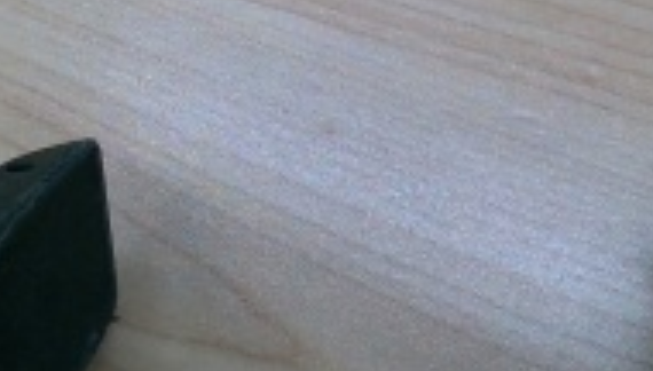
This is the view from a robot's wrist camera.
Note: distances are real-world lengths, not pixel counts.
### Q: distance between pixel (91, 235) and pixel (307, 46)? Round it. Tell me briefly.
Approximately 2 inches.

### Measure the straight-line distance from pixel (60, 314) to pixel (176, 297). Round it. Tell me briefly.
Estimated: 1 inch.

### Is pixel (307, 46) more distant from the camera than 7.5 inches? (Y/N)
N

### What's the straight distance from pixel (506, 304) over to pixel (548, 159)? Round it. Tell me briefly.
About 1 inch.

